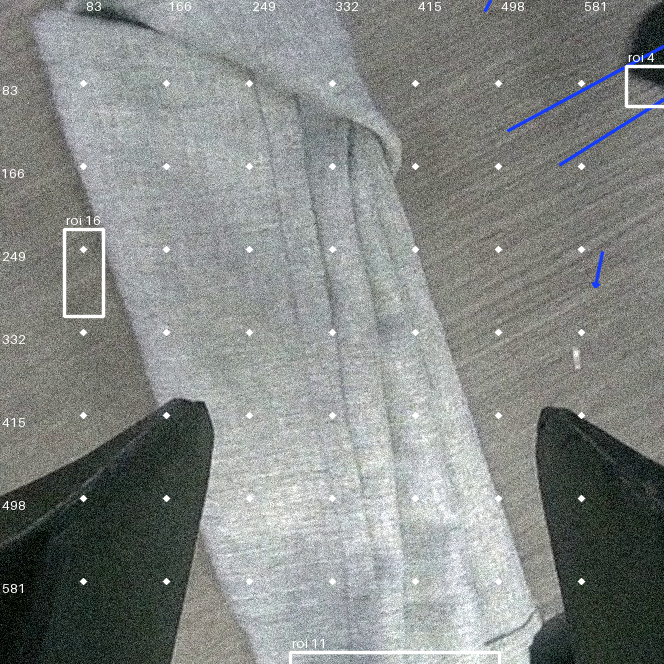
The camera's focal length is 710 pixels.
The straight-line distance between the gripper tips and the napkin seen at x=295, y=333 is 8.1 centimetres.
